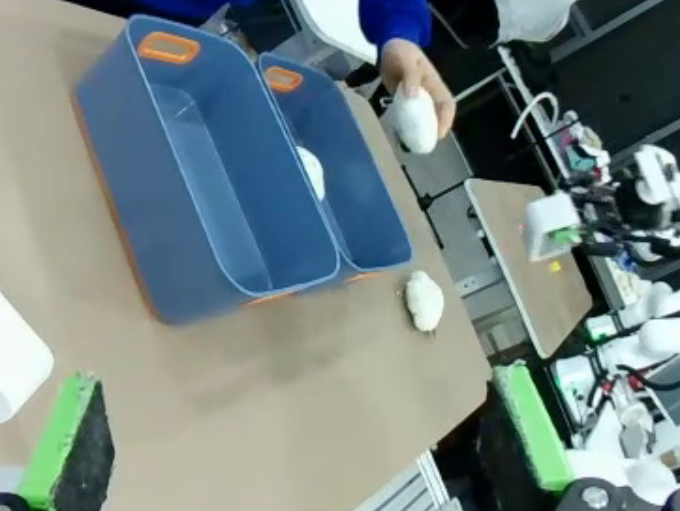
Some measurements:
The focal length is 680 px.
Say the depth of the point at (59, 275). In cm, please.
Close to 50 cm.
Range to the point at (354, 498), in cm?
It's about 69 cm away.
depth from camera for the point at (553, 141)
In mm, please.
4468 mm, roughly.
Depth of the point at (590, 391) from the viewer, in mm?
Approximately 2124 mm.
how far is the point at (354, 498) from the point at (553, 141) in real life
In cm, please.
417 cm
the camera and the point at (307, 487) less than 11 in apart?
Nope
